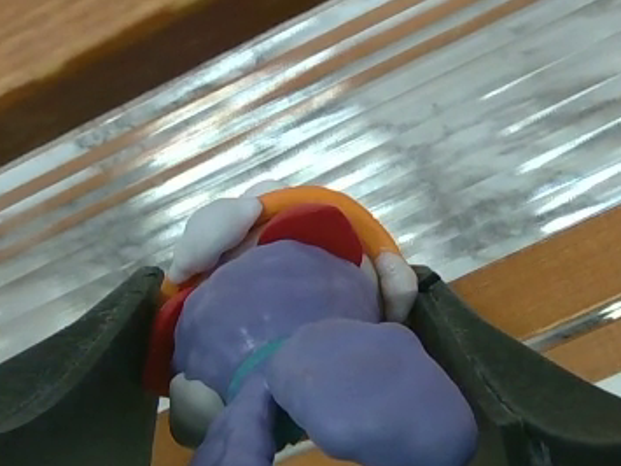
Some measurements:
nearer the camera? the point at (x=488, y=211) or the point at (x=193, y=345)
The point at (x=193, y=345).
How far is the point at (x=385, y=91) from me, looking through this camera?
Around 0.334 m.
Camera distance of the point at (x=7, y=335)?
Around 0.360 m.
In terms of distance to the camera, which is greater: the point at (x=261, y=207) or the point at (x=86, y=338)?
The point at (x=261, y=207).
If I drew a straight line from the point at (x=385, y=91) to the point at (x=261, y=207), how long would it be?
Around 0.221 m.
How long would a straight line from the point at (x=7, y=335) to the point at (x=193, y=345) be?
Around 0.290 m.
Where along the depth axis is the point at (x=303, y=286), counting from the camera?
Around 0.107 m.
